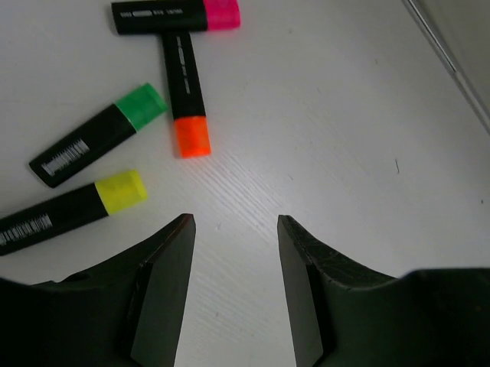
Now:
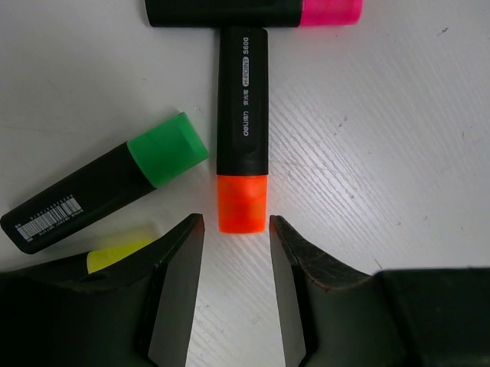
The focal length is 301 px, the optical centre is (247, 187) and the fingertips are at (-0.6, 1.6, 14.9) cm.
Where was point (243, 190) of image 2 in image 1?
[192, 126]
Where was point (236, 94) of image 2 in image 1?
[178, 69]
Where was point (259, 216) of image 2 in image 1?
[204, 143]
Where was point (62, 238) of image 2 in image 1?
[75, 173]
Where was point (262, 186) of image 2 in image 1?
[203, 124]
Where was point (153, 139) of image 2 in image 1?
[132, 99]
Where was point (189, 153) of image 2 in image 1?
[156, 107]
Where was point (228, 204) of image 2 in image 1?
[184, 136]
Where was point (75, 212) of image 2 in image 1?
[84, 150]
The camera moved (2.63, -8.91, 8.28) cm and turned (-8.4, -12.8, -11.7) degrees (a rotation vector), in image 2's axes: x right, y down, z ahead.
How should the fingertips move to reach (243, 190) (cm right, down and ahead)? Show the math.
In image 1: (192, 126)
Lens distortion: small
With the camera's turn undone = (192, 126) rotated by (8.4, 12.8, 11.7) degrees = (277, 76)
Parallax in y = 76 - 190 = -114 px
Pixels from centre = 76 - 187 = -111 px
Depth = (focal length * move down - pixels from centre * move ahead) / parallax = (301 * (-8.91) - (-111) * 8.28) / (-114) = (-2681.91 - (-919.08)) / (-114) = -1762.83 / (-114) = 15.5 cm
Right of the camera = (x - centre x) * depth / focal length = (243 - 247) * 15.5 / 301 = -0.2 cm
Down from the camera = (y - centre y) * depth / focal length = (190 - 187) * 15.5 / 301 = 0.2 cm
From the fingertips = (right, down, depth) - fingertips = (-0.2, 0.2, 15.5) - (-0.6, 1.6, 14.9) = (0.4, -1.4, 0.6) cm
Would the fingertips close on that exact spot? maybe
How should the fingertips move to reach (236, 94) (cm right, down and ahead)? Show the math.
In image 1: (178, 69)
Lens distortion: small
With the camera's turn undone = (178, 69) rotated by (8.4, 12.8, 11.7) degrees = (275, 12)
Parallax in y = 12 - 94 = -82 px
Pixels from centre = 12 - 187 = -175 px
Depth = (focal length * move down - pixels from centre * move ahead) / parallax = (301 * (-8.91) - (-175) * 8.28) / (-82) = (-2681.91 - (-1449)) / (-82) = -1232.91 / (-82) = 15.0 cm
Right of the camera = (x - centre x) * depth / focal length = (236 - 247) * 15.0 / 301 = -0.5 cm
Down from the camera = (y - centre y) * depth / focal length = (94 - 187) * 15.0 / 301 = -4.6 cm
From the fingertips = (right, down, depth) - fingertips = (-0.5, -4.6, 15.0) - (-0.6, 1.6, 14.9) = (0.1, -6.2, 0.1) cm
Would the fingertips close on that exact spot? no
